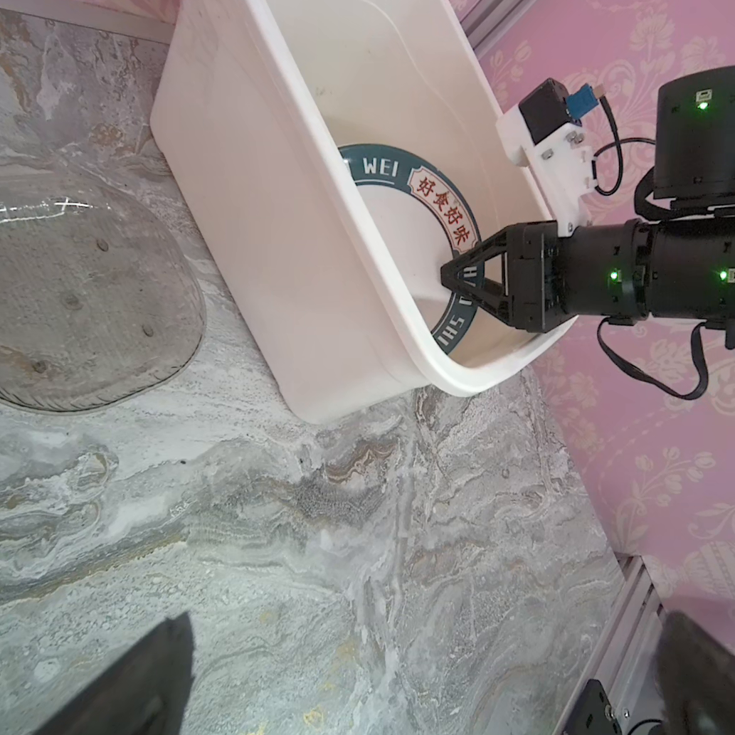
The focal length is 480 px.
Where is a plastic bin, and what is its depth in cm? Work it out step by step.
Pixel: (319, 47)
Opposite edges: (203, 235), (492, 96)
Size in pixels = √((492 − 203)² + (235 − 96)²) = 321 px
Actual size ≈ 26.5 cm
Distance from the camera = focal length × actual size ÷ size in pixels = 480 × 26.5 ÷ 321 = 39.6 cm
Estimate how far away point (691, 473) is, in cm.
64.3
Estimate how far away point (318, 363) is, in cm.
33.8
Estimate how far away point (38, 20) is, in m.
0.353
